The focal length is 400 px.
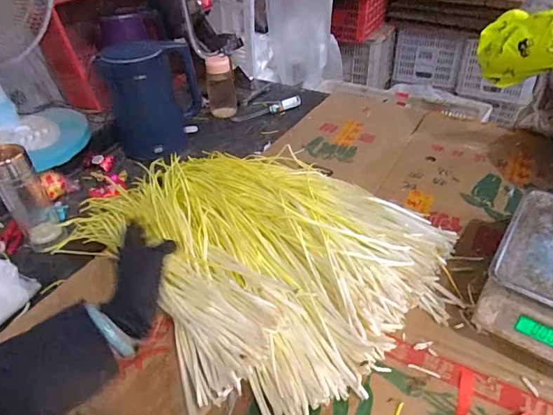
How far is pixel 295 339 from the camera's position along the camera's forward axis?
539 mm

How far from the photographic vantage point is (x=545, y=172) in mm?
842

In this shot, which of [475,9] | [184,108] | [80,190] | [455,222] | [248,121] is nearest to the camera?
[455,222]

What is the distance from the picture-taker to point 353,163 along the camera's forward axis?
3.004ft

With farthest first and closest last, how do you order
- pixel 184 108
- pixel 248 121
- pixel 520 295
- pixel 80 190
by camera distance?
pixel 184 108 > pixel 248 121 > pixel 80 190 > pixel 520 295

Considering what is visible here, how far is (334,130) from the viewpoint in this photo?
3.429 feet

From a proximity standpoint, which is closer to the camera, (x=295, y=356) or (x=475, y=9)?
(x=295, y=356)

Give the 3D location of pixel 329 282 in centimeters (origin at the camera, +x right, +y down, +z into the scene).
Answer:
(8.4, 11.7, 62.7)

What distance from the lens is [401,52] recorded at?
7.279 feet

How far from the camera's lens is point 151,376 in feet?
1.78

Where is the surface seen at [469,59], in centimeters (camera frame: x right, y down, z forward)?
(103.3, -78.9, 212.1)

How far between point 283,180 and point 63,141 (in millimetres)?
523

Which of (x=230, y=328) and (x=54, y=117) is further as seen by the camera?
(x=54, y=117)

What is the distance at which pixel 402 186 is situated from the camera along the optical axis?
84.1cm

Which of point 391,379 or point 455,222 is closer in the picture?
point 391,379

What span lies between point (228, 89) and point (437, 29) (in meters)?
1.51

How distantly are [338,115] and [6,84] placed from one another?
35.93 inches

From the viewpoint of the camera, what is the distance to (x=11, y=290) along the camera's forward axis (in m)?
0.68

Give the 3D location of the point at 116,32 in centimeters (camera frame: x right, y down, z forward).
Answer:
(-45.9, -50.5, 119.3)

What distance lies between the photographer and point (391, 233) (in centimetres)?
66.0

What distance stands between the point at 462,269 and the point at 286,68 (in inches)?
42.95

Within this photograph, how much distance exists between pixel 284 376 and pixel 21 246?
0.57 meters

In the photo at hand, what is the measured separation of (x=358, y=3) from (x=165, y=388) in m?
1.90
